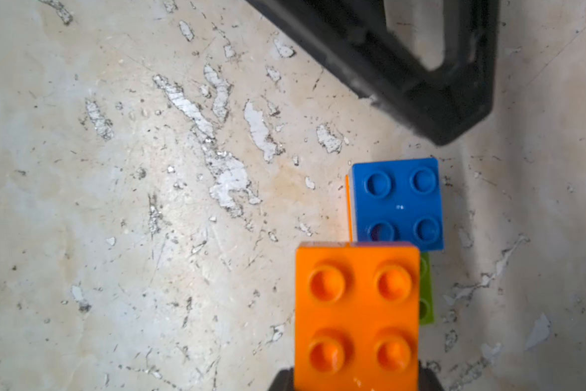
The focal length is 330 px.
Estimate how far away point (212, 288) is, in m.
0.173
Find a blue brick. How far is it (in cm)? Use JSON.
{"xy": [395, 189], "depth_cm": 12.3}
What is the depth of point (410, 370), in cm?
8.1
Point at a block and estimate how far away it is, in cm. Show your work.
Pixel: (355, 282)
Endpoints: (293, 372), (417, 374)
Apparent span = √((417 − 293)² + (374 − 372)²) = 124 px
Actual span ≈ 3.0 cm
Distance from the camera = focal length × actual span / apparent span = 330 × 3.0 / 124 = 8.0 cm
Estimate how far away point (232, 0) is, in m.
0.177
